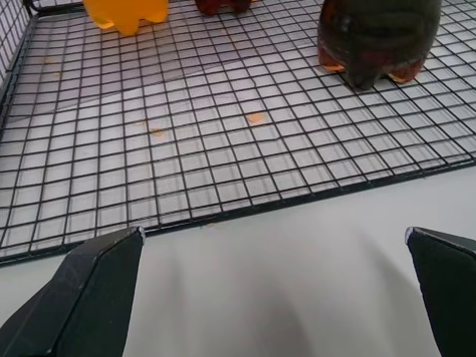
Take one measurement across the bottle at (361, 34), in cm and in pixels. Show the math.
True size: about 5.9 cm
Endpoints: (318, 34), (435, 34)
Size in pixels = 435 - 318 = 117 px
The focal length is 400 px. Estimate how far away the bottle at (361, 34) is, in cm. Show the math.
Distance = focal length * true size / size in pixels = 400 * 5.9 / 117 = 20.2 cm
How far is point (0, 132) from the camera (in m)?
0.224
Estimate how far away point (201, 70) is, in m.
0.254
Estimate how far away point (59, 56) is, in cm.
28.7
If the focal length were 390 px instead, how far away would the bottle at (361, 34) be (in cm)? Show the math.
Distance = focal length * true size / size in pixels = 390 * 5.9 / 117 = 19.7 cm
